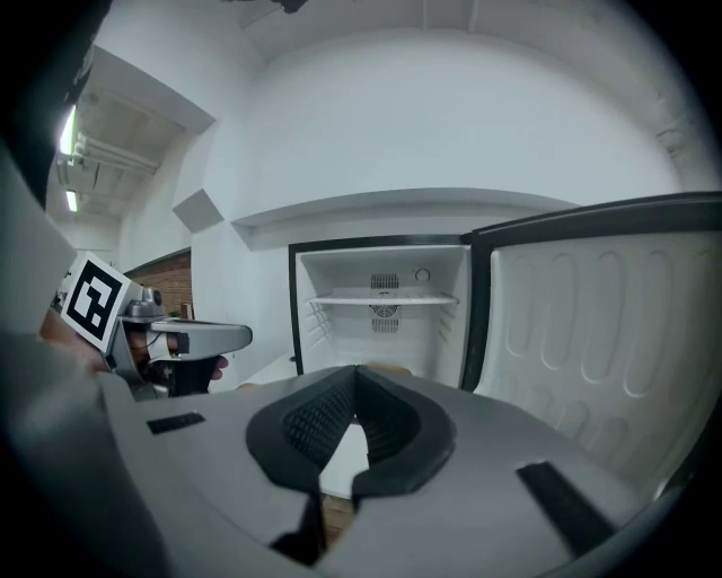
From the camera, how far is pixel (x=430, y=298), in centimetres? Number only. 39.2
If I drew a straight line from pixel (x=288, y=334) to pixel (x=336, y=334), how long would it be, in centimetres? Number only. 44.6
33 centimetres — is pixel (x=334, y=151) closer than that to the camera? Yes or no? No.
Work out how far pixel (x=288, y=334) is from the camera's viewpoint. Give it in centimetres. Number only. 89.0
